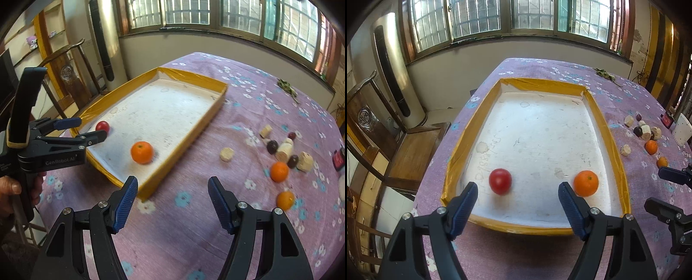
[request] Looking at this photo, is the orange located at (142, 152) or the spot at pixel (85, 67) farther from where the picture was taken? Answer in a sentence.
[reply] Between the orange located at (142, 152) and the spot at pixel (85, 67), the greater distance from the camera belongs to the spot at pixel (85, 67).
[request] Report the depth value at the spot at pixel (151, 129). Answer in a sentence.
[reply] The z-distance from the camera to the spot at pixel (151, 129) is 25.0 centimetres.
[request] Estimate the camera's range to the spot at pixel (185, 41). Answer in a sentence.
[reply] From the viewpoint of this photo, the spot at pixel (185, 41) is 107.8 centimetres away.
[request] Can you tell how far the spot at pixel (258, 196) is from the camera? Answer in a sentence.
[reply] The z-distance from the camera to the spot at pixel (258, 196) is 15.8 centimetres.
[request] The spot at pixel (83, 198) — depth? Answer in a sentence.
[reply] From the lens, the spot at pixel (83, 198) is about 16.9 centimetres away.
